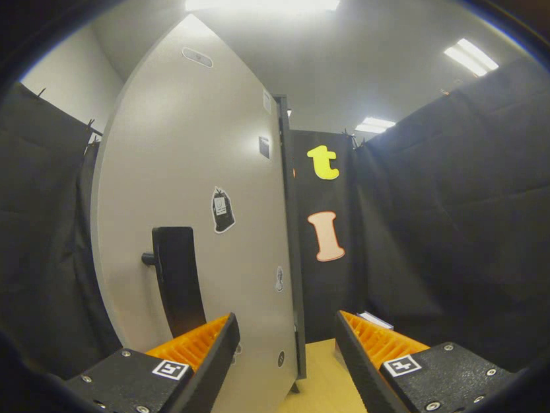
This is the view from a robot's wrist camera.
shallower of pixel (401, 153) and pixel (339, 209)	Pixel (401, 153)
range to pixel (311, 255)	1.049m
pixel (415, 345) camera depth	0.070m
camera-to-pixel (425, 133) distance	0.744m
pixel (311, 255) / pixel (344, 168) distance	0.606m
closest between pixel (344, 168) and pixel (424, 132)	Pixel (424, 132)
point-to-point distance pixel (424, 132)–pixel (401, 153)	0.194m
